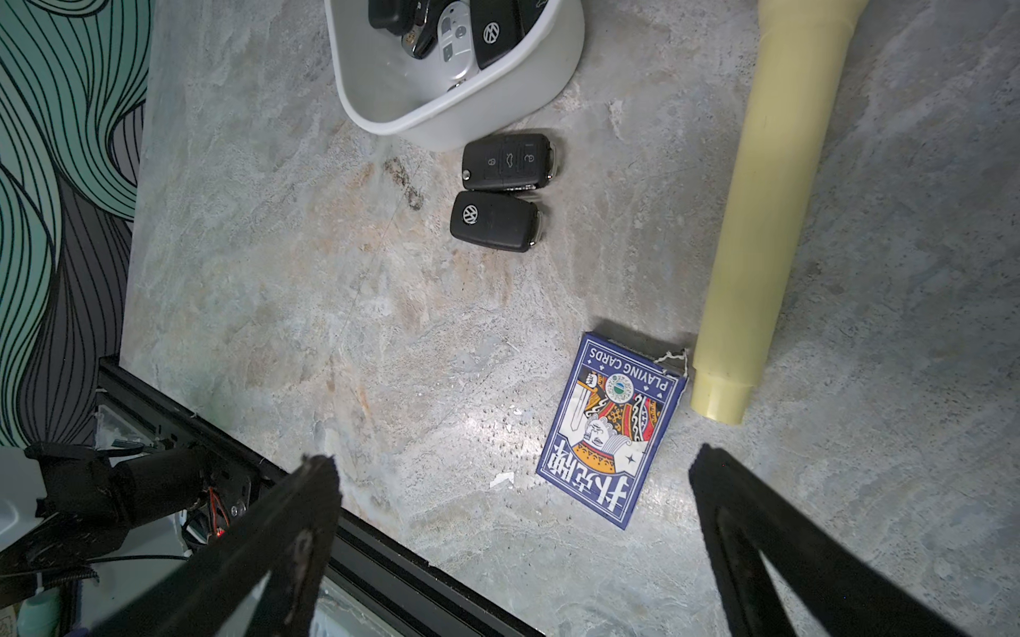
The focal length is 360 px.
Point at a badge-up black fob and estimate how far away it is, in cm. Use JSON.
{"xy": [494, 220], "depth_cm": 24.9}
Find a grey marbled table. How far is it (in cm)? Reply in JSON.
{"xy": [331, 332], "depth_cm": 32.8}
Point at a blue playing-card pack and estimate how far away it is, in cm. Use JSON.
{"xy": [609, 431], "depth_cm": 20.5}
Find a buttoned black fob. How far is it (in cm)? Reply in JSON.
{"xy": [507, 161], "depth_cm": 24.5}
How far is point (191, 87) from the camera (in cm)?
46.3
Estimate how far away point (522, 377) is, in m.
0.248
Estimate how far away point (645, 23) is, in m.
0.230
